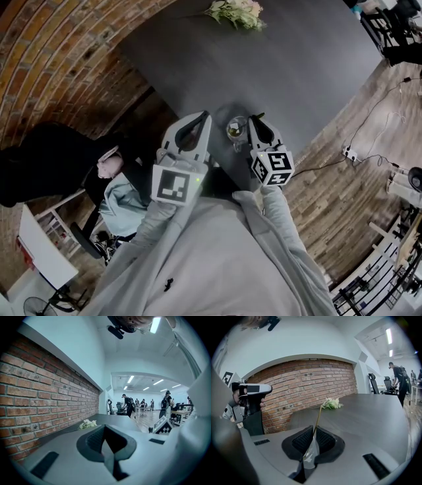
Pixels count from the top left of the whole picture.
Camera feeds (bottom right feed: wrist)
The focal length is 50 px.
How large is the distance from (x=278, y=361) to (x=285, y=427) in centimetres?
86.2

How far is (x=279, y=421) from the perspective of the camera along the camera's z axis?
0.56 metres

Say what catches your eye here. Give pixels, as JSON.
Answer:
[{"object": "spoon", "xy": [317, 420]}]

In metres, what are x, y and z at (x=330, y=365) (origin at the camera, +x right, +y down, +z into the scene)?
(0.233, -0.564, 0.697)

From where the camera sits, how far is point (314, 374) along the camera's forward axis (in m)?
0.64

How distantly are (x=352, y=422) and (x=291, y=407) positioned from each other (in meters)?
0.63

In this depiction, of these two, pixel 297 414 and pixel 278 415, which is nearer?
pixel 297 414

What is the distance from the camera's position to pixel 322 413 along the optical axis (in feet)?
1.30

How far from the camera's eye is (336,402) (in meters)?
0.44

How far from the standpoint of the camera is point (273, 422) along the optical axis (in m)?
0.53

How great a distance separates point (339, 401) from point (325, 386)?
0.951 ft

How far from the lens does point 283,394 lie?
21.61 inches

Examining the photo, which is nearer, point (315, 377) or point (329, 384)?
point (315, 377)

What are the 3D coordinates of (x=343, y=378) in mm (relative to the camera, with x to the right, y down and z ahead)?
(486, -401, 793)

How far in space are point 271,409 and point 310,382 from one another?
63.5cm

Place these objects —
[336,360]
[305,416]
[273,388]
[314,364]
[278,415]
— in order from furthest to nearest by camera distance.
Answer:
[336,360], [314,364], [278,415], [273,388], [305,416]

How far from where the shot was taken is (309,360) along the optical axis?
592 millimetres

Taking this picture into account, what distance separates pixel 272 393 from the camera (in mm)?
502
